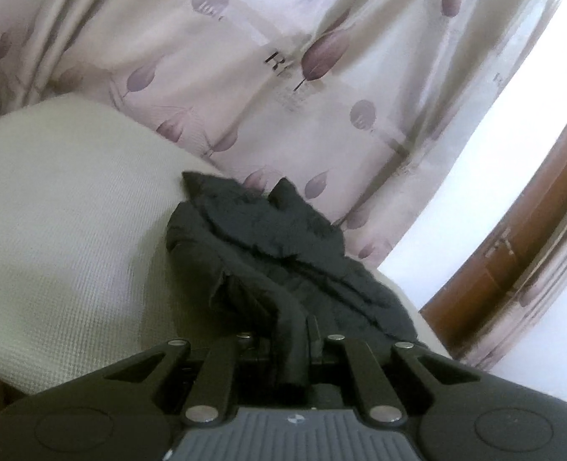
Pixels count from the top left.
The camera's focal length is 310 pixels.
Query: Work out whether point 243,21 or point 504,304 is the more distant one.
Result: point 504,304
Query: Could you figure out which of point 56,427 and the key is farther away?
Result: This image doesn't seem to have a key in it.
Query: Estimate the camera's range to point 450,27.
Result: 25 inches
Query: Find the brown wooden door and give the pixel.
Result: 525,244
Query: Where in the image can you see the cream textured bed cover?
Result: 55,219
